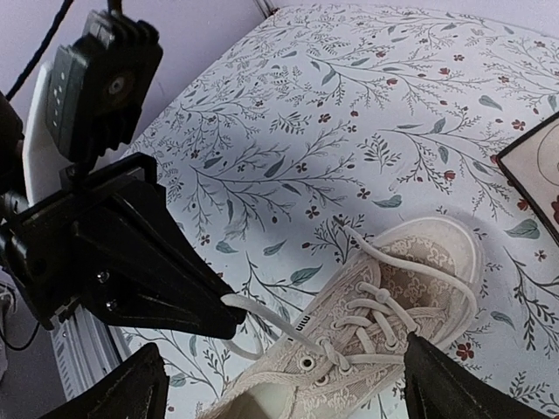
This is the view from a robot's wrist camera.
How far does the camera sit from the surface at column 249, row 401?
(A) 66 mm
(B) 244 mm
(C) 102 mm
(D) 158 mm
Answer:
(D) 158 mm
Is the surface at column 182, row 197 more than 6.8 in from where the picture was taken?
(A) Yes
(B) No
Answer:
(A) Yes
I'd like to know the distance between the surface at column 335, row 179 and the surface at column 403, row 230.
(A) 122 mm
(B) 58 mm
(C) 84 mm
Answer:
(A) 122 mm
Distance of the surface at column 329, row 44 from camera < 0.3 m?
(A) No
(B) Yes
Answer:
(A) No
